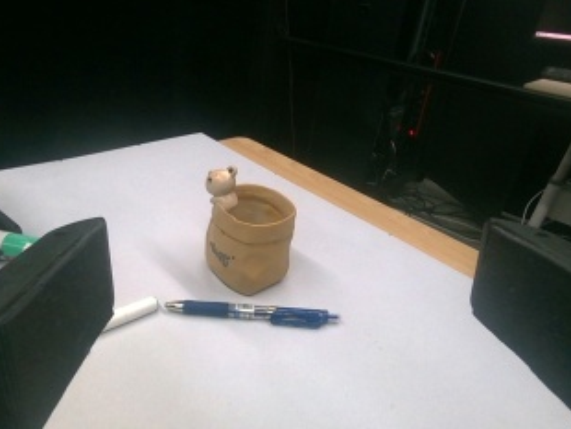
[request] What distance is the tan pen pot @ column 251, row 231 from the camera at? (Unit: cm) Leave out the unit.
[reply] 33.1
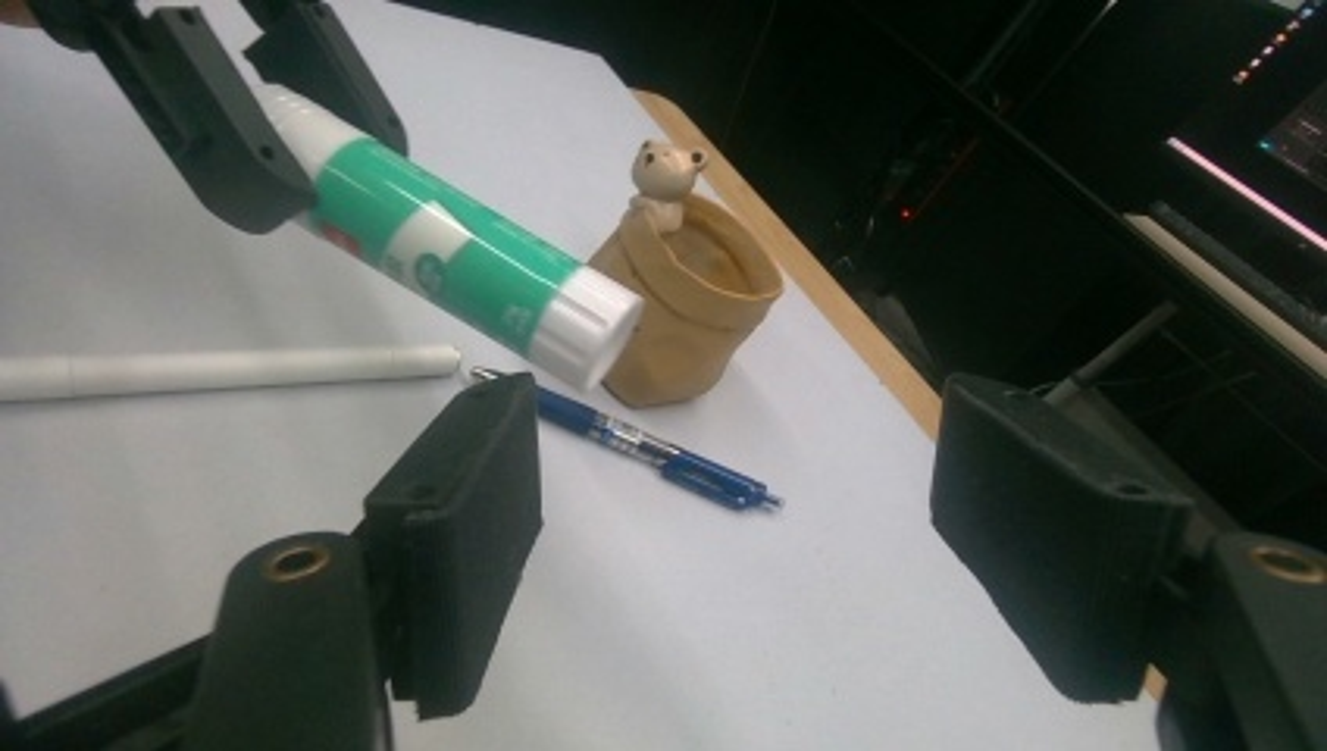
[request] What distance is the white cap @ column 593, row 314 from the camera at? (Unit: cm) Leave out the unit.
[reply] 13.8
